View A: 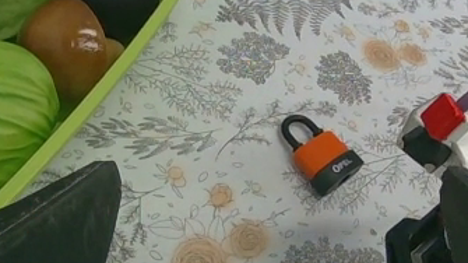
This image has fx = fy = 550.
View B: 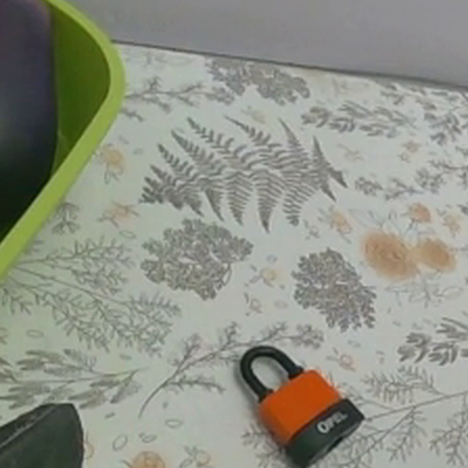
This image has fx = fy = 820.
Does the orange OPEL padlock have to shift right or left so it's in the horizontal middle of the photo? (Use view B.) left
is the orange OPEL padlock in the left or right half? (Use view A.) right
